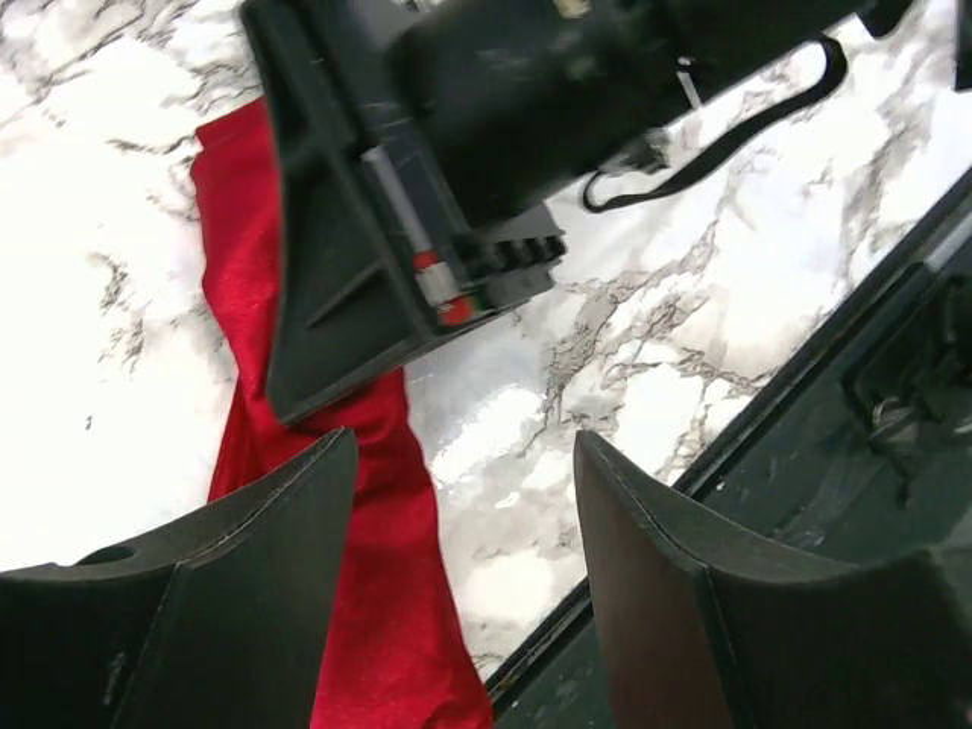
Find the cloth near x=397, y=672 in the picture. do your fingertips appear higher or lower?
Higher
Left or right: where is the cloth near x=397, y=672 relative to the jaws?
Left!
